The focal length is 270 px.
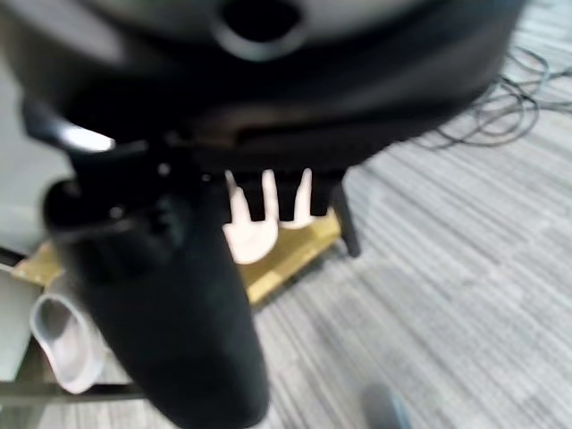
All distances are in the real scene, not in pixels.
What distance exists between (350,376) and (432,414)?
13.9 cm

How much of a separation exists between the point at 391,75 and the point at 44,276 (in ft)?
2.155

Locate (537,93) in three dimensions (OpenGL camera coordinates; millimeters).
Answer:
(575, 296, -606)

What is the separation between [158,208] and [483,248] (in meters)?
0.620

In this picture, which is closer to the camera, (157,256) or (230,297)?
(157,256)

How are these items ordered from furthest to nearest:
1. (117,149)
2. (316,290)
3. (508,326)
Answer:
(316,290) > (508,326) > (117,149)

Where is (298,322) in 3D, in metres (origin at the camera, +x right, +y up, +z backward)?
(0.029, -0.217, -0.589)

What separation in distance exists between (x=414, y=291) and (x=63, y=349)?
24.31 inches

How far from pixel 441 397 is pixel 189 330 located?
541 millimetres

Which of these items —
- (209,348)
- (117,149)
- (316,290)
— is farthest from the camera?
(316,290)

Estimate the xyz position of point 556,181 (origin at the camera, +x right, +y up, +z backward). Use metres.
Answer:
(0.530, 0.081, -0.521)

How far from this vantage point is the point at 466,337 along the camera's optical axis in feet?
1.555

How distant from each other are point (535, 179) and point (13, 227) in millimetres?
973

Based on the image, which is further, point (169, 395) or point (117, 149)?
point (169, 395)

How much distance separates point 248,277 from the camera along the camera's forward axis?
58.3 centimetres

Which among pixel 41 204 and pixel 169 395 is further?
pixel 169 395

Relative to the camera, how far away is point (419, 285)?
0.534 meters

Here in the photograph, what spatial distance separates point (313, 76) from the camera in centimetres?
4.6

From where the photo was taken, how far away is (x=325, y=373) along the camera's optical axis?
528 mm

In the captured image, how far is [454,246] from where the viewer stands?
21.30 inches

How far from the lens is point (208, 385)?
0.089m

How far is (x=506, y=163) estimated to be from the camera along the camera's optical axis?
0.570 metres

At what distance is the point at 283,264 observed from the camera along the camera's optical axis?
56.1cm
